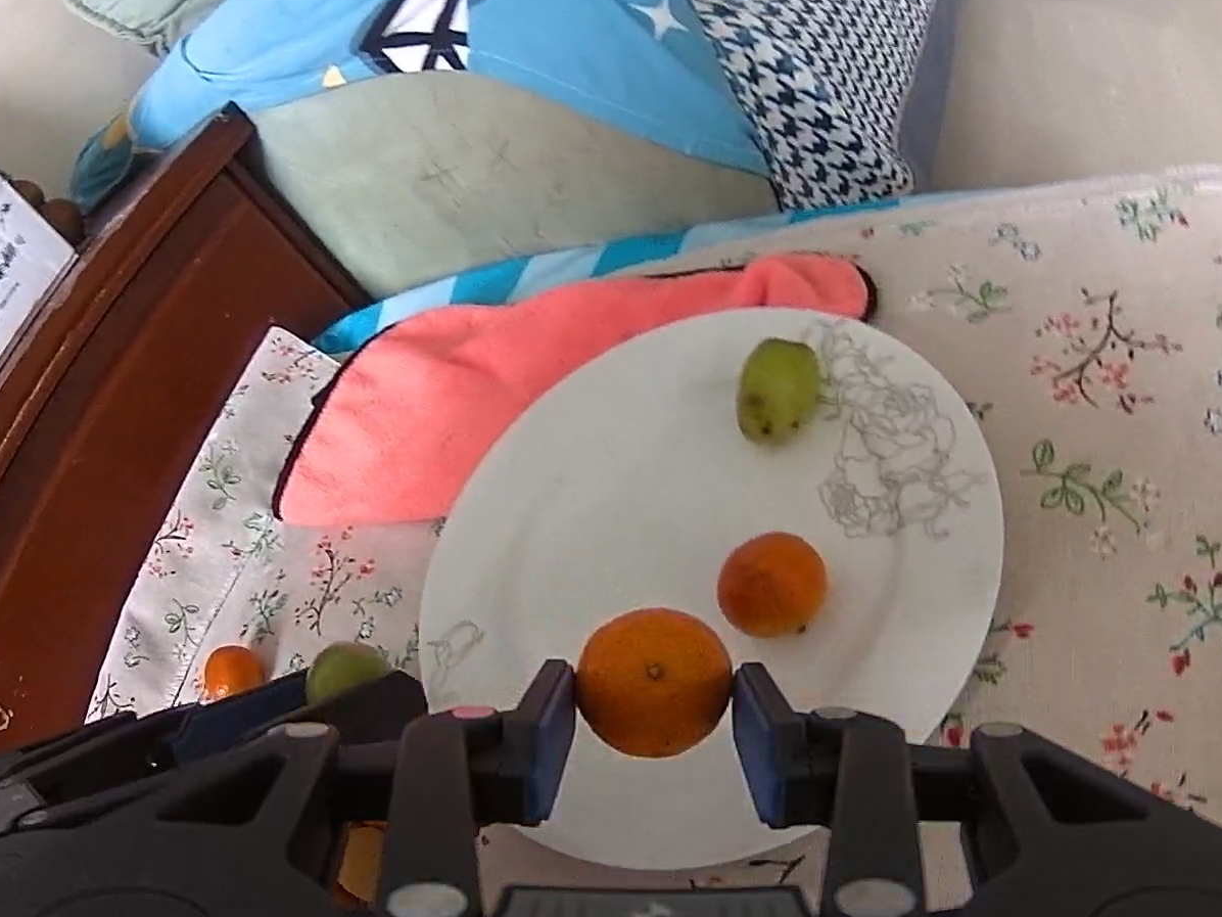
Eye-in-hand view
The small green fruit seen at 782,377 measures 2.8 cm across.
Checking the orange seen at 651,673 against the small green fruit seen at 782,377, the farther from the camera turns out to be the small green fruit.
Looking at the pink cloth and the white plate, the one further back is the pink cloth.
